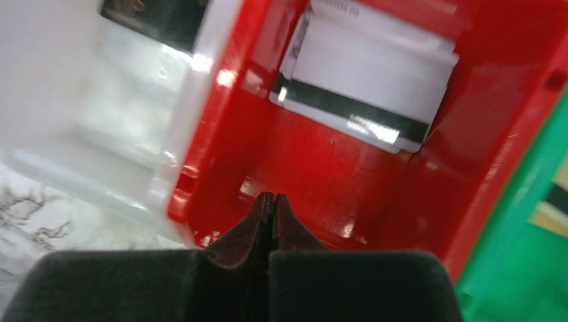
Q: Which of the point at column 254, row 68 and the point at column 140, row 84 is at the front, depth-wise?
A: The point at column 254, row 68.
Q: Which of the point at column 136, row 112 and the point at column 435, row 106 is at the front, depth-wise?
A: The point at column 435, row 106.
Q: Which of the point at column 493, row 221 and the point at column 177, row 77 is at the front, depth-wise?
A: The point at column 493, row 221.
